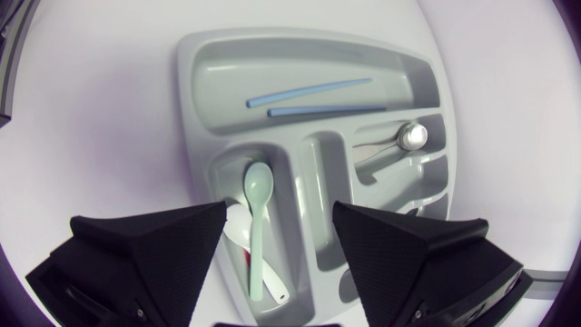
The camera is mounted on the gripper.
straight-line distance the surface at column 188, row 90 to the surface at column 240, row 302 ... 0.17 m.
more distant of the surface at column 188, row 90 / the surface at column 216, row 65 ... The surface at column 216, row 65.
depth at the surface at column 240, row 302 ... 0.14 m.
depth at the surface at column 263, row 13 ... 0.19 m.
camera range to the surface at column 172, row 127 ... 0.15 m.
the surface at column 348, row 7 depth estimate ... 0.25 m.
